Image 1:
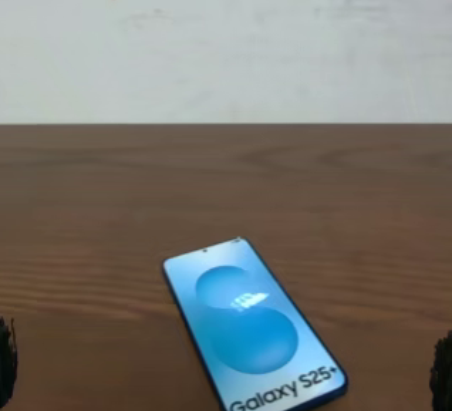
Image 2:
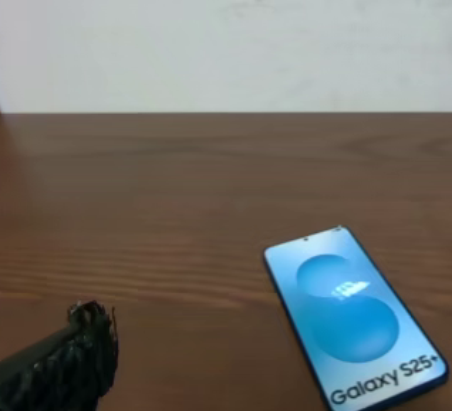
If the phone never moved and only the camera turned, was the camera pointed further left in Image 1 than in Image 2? No.
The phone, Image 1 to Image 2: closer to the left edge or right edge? Right edge.
